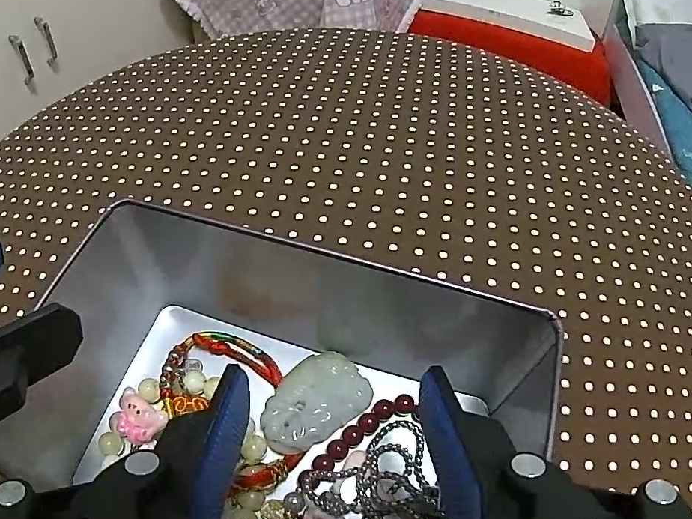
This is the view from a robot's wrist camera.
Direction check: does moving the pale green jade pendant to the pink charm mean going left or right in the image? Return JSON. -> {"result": "left"}
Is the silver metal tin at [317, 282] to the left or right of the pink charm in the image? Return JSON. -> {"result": "right"}
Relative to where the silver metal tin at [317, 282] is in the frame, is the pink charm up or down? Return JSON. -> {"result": "down"}
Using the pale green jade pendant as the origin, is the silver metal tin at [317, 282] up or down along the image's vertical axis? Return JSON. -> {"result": "up"}
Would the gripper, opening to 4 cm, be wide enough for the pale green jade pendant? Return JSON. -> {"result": true}
